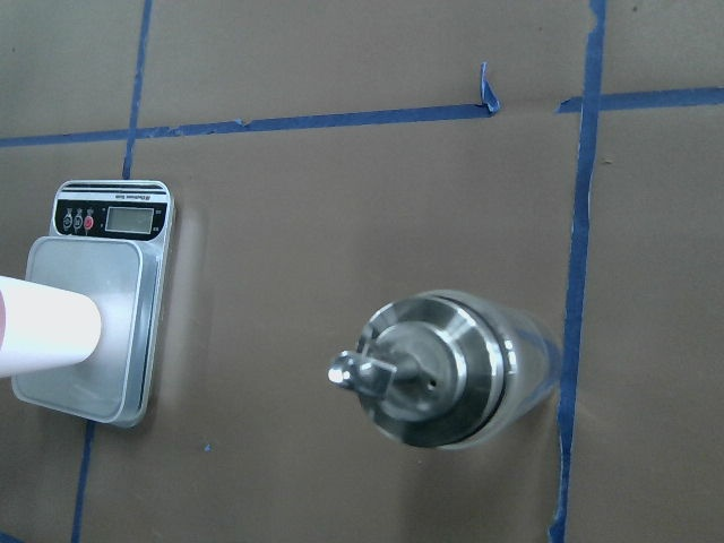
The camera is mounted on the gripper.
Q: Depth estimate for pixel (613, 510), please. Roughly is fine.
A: Approximately 0.29 m
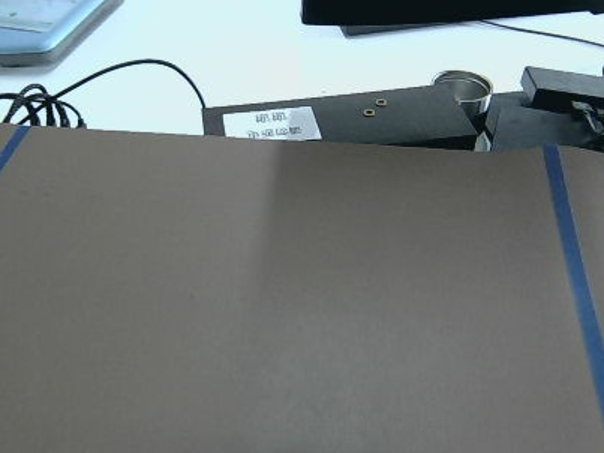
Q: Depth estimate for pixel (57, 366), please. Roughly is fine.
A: Approximately 0.38 m
